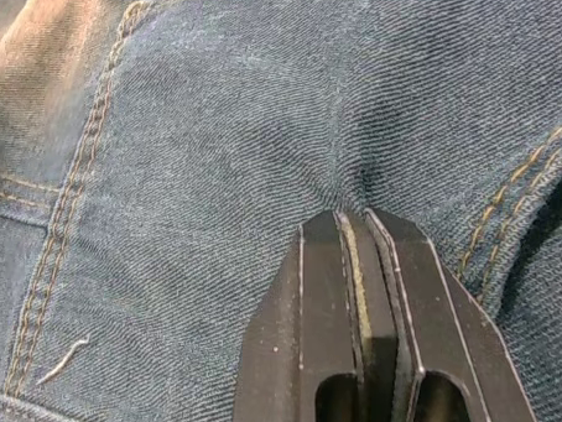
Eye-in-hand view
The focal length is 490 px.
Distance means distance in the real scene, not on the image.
- the spot at 420,100 / the spot at 479,209 distance: 2.7 centimetres
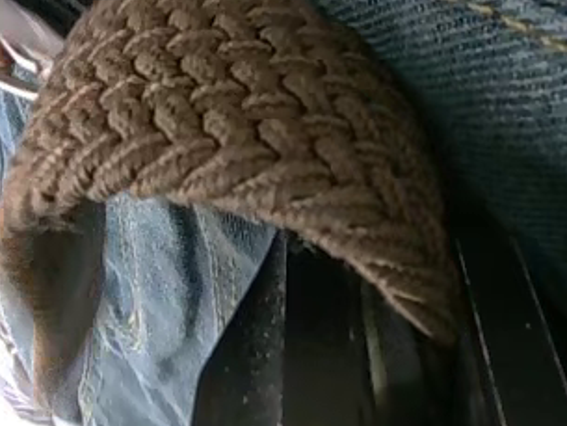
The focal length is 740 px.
- the spot at 543,95 / the spot at 560,164 distance: 0.7 centimetres
